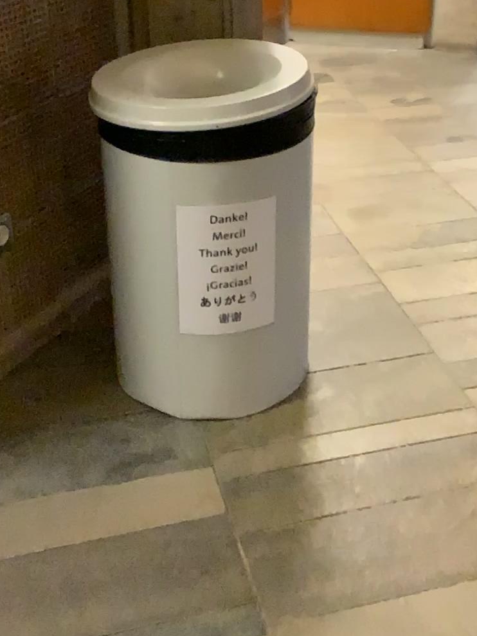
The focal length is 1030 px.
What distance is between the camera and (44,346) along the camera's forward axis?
251cm

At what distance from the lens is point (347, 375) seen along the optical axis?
2391 millimetres

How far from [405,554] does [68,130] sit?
1252 millimetres

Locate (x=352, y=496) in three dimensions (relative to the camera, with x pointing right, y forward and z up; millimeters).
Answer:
(224, 2042, -346)

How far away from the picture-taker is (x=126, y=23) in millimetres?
2525

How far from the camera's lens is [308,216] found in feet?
10.1

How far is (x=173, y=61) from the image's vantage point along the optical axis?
2.20m

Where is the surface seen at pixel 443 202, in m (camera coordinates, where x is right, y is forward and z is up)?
(0.65, 3.20, 0.36)

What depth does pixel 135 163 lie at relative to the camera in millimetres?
1983

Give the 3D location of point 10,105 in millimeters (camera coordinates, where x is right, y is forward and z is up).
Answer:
(-497, 2239, 462)

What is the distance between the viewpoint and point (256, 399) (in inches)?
88.6

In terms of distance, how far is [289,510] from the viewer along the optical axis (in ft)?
6.60

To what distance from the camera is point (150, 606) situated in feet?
5.96
